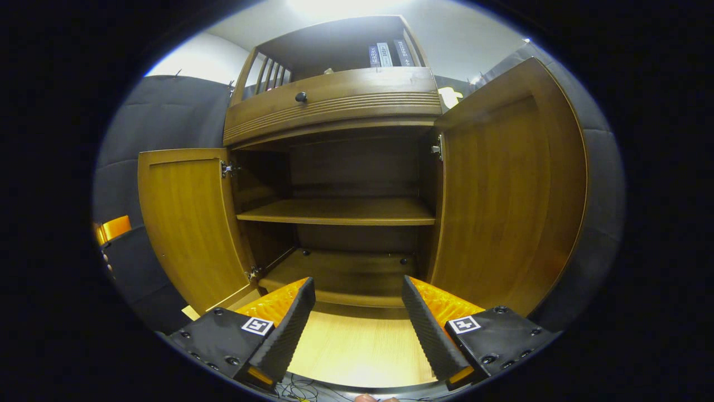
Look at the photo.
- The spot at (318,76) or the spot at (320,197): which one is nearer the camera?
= spot at (318,76)
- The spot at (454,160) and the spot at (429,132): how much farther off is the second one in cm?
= 12.9
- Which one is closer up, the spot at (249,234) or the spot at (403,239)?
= spot at (249,234)
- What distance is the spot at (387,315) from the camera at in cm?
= 47.1
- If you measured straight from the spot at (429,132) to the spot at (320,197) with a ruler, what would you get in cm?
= 50.7
